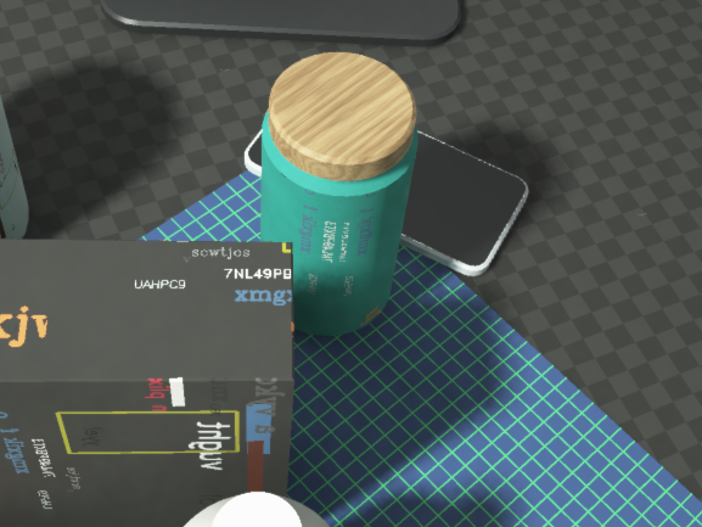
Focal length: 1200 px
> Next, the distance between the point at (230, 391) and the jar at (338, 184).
12.3 centimeters
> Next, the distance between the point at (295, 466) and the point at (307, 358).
6.0 centimeters
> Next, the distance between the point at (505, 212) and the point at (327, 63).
17.4 centimeters
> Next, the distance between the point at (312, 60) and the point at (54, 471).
20.4 centimeters
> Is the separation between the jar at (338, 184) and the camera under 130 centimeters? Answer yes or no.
yes
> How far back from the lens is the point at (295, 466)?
57.6 centimeters
